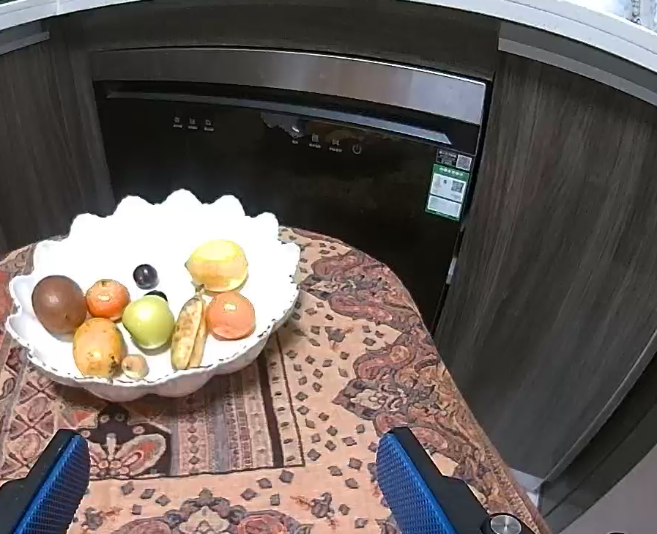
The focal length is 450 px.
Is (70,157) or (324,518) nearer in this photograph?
(324,518)

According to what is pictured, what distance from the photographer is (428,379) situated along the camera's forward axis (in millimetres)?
405

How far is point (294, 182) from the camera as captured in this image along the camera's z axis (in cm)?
61.4

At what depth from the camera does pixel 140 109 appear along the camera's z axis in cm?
62.9

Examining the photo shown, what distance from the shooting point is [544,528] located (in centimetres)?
29.3

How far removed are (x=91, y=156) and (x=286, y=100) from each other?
1.297 ft

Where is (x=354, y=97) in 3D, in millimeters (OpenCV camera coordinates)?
(37, -201, 514)

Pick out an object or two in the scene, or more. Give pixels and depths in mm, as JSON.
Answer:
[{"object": "green apple", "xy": [148, 321], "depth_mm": 368}, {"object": "built-in dishwasher", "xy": [285, 150], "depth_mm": 589}, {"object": "brown kiwi", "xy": [58, 303], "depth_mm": 359}, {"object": "yellow lemon", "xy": [217, 265], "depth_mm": 434}, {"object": "mango", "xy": [98, 347], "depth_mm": 343}, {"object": "spotted banana", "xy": [190, 331], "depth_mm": 382}]

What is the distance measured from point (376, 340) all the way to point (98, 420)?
267 millimetres

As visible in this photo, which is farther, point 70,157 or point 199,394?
point 70,157

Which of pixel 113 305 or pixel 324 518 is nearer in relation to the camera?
pixel 324 518

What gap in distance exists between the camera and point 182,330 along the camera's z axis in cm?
38.2

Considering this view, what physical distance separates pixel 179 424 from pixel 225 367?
6.7 cm

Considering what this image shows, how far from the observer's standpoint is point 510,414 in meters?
0.688

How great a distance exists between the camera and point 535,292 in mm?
560

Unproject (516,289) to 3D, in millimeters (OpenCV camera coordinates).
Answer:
(254, 25, 571)

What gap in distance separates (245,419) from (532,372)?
1.552 feet

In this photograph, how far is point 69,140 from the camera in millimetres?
670
